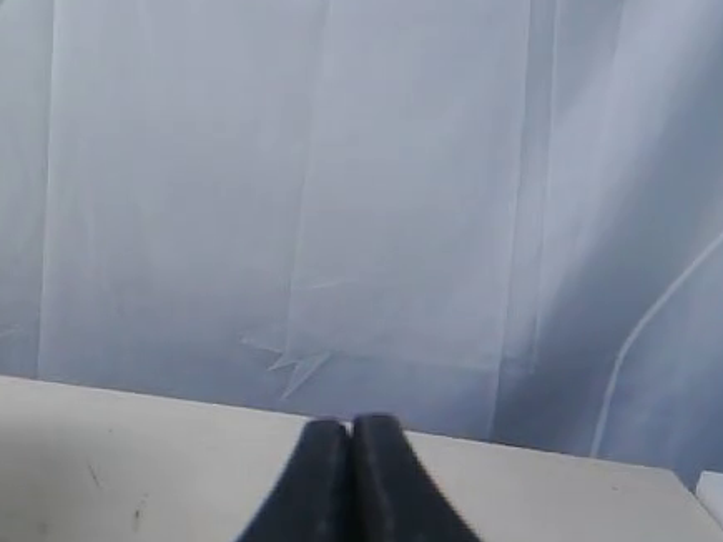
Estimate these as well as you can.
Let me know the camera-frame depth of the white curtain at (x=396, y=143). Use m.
The white curtain at (x=396, y=143) sits about 0.772 m away.
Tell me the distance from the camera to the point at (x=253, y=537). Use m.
It's 0.085 m away.
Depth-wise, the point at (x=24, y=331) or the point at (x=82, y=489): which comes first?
The point at (x=82, y=489) sits closer.
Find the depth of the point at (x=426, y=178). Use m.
Its depth is about 0.781 m.
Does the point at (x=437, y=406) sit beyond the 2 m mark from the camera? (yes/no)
no
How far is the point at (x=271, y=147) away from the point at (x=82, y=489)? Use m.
0.360 m
